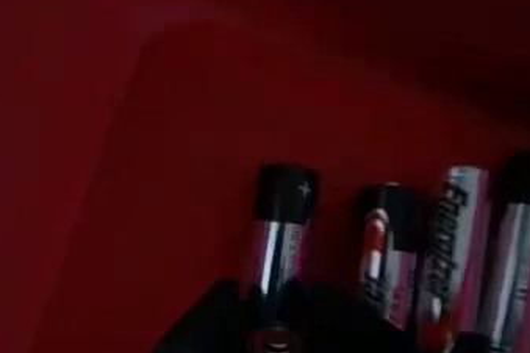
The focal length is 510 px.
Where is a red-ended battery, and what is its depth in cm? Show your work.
Pixel: (458, 221)
Opposite edges: (425, 256), (481, 264)
Size in the image = √((481 − 425)² + (264 − 256)²) = 57 px
Physical size ≈ 1.2 cm
Distance = focal length × physical size ÷ size in the image = 510 × 1.2 ÷ 57 = 10.7 cm
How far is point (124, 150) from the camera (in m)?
0.122
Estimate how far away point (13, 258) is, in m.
0.120
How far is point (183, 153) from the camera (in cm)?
12.2
